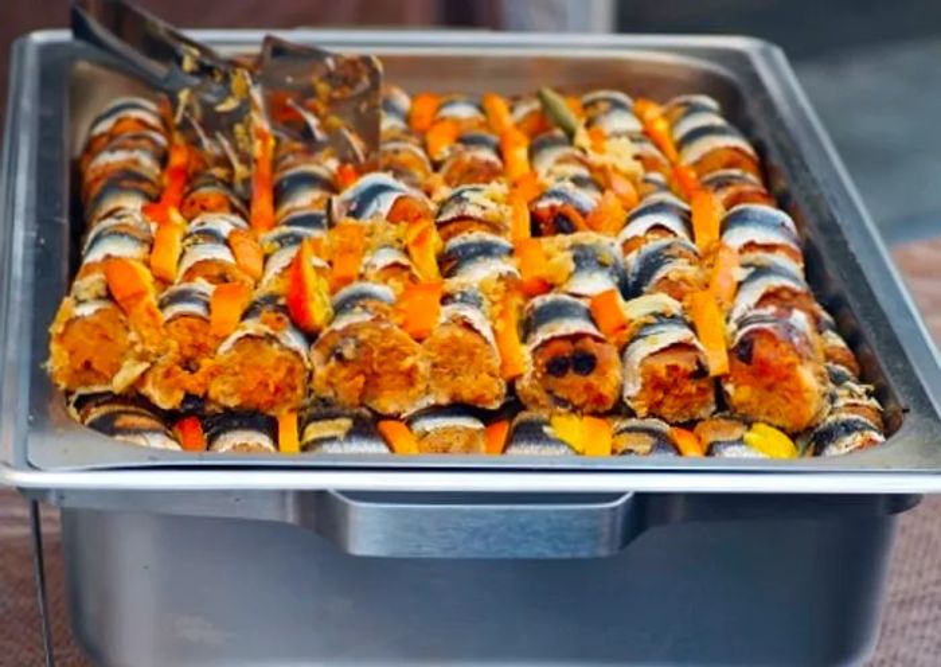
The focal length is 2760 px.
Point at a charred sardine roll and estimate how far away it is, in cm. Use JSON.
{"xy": [369, 355], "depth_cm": 102.4}
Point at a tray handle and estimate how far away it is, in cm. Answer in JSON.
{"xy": [473, 523], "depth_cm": 94.9}
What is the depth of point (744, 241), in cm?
112.8
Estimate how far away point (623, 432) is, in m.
1.024
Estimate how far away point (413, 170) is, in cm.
121.4
